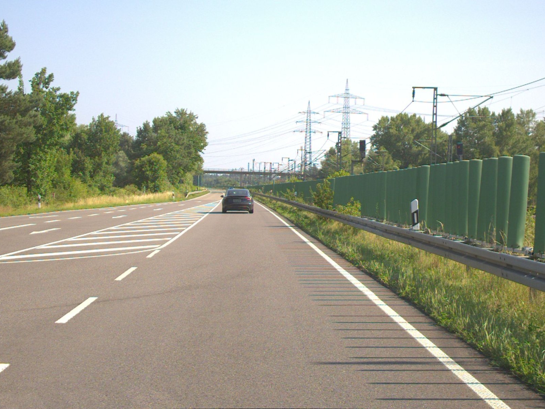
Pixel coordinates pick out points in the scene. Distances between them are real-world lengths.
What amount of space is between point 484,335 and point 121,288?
724cm

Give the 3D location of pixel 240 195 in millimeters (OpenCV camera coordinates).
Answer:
(-1852, -539, 66985)

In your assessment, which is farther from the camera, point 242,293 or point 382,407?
point 242,293

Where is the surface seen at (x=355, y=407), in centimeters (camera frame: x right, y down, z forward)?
(58, 141, 817)

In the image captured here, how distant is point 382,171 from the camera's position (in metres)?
31.1

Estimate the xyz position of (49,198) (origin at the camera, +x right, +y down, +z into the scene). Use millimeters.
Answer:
(-13292, -327, 69386)

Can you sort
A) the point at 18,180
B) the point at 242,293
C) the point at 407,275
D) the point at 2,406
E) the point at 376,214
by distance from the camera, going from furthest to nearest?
the point at 18,180
the point at 376,214
the point at 407,275
the point at 242,293
the point at 2,406

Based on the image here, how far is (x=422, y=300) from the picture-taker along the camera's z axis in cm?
1537

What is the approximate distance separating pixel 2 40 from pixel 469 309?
57.7 meters

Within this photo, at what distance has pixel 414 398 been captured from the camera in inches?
337

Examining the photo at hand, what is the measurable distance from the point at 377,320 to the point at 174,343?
9.88ft

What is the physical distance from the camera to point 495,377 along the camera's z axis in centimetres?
943

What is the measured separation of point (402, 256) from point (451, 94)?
5344cm

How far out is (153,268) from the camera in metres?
21.5

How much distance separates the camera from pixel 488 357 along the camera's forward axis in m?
10.7

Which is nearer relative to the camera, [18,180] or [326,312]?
[326,312]

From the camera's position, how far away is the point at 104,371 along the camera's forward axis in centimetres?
964

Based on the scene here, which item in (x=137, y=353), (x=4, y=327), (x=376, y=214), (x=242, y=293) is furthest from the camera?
(x=376, y=214)

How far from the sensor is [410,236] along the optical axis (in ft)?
77.0

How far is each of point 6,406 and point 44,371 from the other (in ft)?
5.18

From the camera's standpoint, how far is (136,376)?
368 inches

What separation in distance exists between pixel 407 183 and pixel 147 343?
15.6m

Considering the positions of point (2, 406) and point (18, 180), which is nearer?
point (2, 406)
